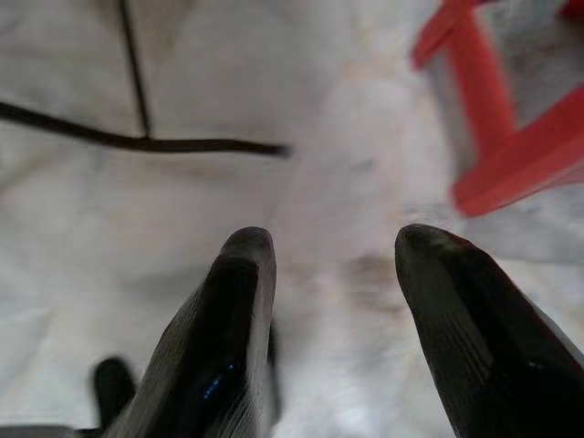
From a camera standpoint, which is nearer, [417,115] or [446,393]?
[446,393]

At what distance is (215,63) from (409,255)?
2.665ft

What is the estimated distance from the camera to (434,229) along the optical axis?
0.294 feet

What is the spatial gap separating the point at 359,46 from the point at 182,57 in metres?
0.38

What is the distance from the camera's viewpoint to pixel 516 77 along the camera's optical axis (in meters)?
0.77

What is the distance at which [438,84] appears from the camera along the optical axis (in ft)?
2.44

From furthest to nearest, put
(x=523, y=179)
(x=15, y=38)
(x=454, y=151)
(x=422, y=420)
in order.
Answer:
(x=15, y=38) → (x=454, y=151) → (x=422, y=420) → (x=523, y=179)

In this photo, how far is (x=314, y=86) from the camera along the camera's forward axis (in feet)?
2.56

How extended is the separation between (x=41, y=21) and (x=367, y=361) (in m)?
0.99

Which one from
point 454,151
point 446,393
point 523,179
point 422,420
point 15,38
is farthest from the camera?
point 15,38

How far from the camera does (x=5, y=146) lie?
0.79 m

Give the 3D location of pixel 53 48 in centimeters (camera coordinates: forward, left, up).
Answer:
(81.9, 53.2, 37.0)

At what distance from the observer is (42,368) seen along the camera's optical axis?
0.64m

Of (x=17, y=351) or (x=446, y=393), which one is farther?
(x=17, y=351)

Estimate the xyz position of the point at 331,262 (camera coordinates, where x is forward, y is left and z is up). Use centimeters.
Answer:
(65.4, -6.6, -8.1)

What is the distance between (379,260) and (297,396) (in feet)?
0.88

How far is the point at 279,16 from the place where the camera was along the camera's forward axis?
0.81 metres

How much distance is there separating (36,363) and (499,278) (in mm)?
784

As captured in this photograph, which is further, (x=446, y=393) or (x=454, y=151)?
(x=454, y=151)

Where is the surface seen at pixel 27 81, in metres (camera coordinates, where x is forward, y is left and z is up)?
(0.812, 0.583, 0.295)

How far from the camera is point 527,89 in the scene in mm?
770

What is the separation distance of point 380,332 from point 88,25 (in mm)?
885

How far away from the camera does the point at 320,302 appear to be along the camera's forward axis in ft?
2.11
